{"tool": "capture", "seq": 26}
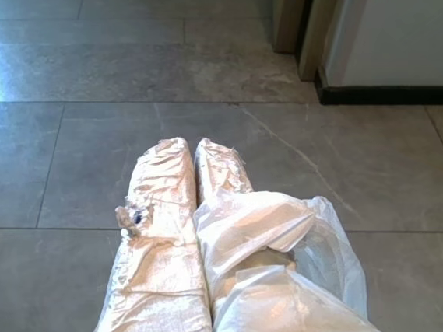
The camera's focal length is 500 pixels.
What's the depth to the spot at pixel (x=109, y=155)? 104.1 cm.
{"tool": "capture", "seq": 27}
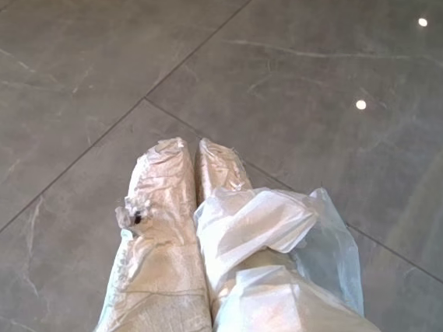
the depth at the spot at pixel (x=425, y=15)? 116.1 cm.
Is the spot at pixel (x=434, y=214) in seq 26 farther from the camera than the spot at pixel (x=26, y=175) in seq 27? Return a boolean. True
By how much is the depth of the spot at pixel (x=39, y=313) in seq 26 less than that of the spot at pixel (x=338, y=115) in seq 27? 19.8 cm.
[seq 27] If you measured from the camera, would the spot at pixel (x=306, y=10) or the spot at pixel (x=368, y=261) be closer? The spot at pixel (x=368, y=261).
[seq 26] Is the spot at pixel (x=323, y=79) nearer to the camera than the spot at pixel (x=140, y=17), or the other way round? The spot at pixel (x=323, y=79).
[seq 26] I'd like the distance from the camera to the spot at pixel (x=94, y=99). 116.9 cm.
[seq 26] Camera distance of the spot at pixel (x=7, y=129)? 107.5 cm.
